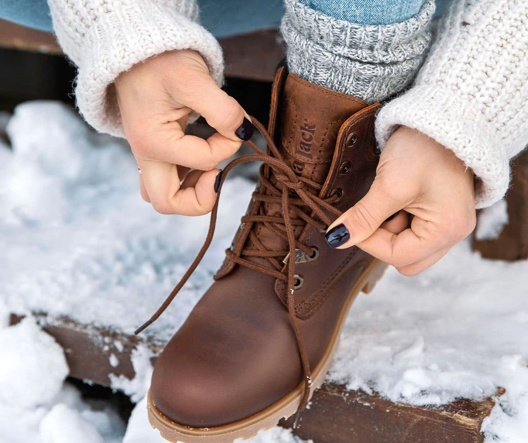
Q1. Does the gap between the lens and the boot tongue seen at (305, 140) exceed 0.3 m?
A) No B) Yes
A1. B

Q2. Estimate how far from the lens pixel (464, 217) is.
A) 0.535 m B) 1.138 m
A2. A

Q3. In this picture, how far from the camera is pixel (512, 247)?
A) 0.390 m B) 1.500 m C) 0.199 m D) 0.765 m
A3. D

Q4. Camera-to-pixel (337, 199) range?
A) 0.606 m B) 1.194 m C) 2.352 m
A4. A

Q5. Find the depth of pixel (174, 1).
A) 0.229 m B) 0.366 m C) 0.584 m
A5. C

Q6. distance from pixel (337, 199) to the boot tongue seen at (305, 140)?
A) 0.055 m B) 0.032 m
A6. A

